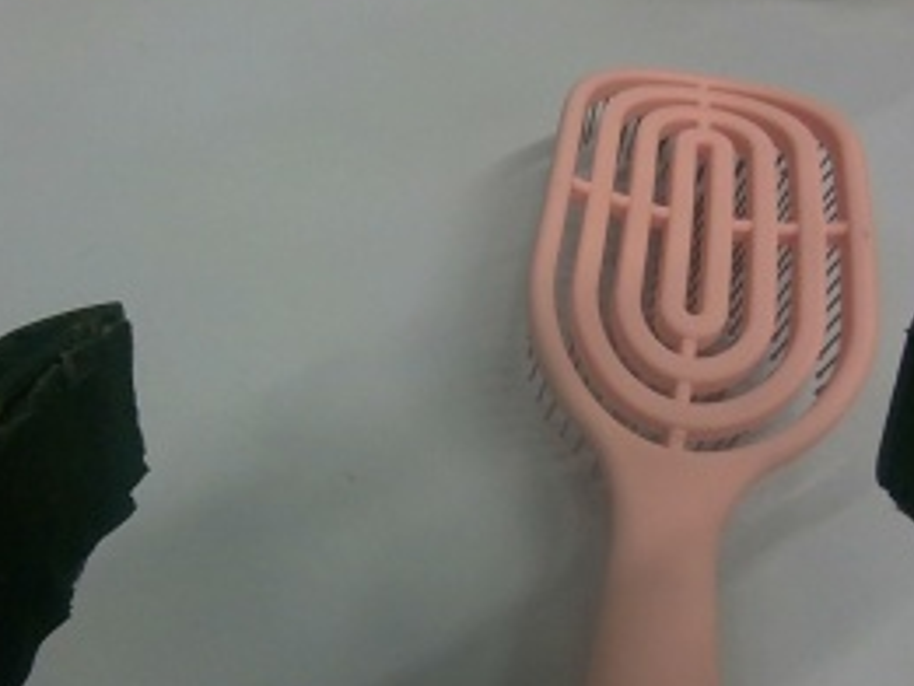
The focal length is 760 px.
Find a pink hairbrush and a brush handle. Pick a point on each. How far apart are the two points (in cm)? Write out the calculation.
Pink hairbrush: pixel (702, 271), depth ~ 17.0 cm
Brush handle: pixel (653, 677), depth ~ 13.0 cm
Gap across the image ~ 7.5 cm
Depth gap = 17.0 - 13.0 = 4.0 cm
Straight-line distance = sqrt(gap across the image**2 + depth gap**2) = sqrt(7.5**2 + 4.0**2) = 8.5 cm
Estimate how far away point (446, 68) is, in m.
0.255
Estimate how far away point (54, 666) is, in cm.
16.1
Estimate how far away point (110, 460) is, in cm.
8.1
